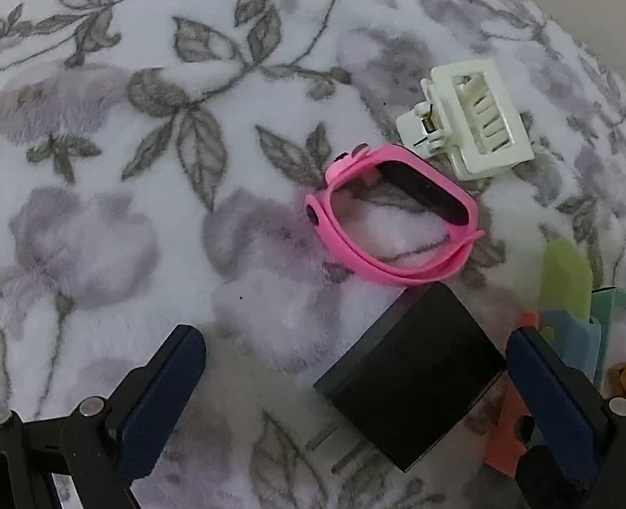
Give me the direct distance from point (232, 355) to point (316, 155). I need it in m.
0.081
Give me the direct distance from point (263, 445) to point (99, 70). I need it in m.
0.158
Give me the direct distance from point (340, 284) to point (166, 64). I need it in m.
0.120
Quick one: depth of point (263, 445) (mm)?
113
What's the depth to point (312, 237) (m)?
0.134
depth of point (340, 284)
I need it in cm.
13.2
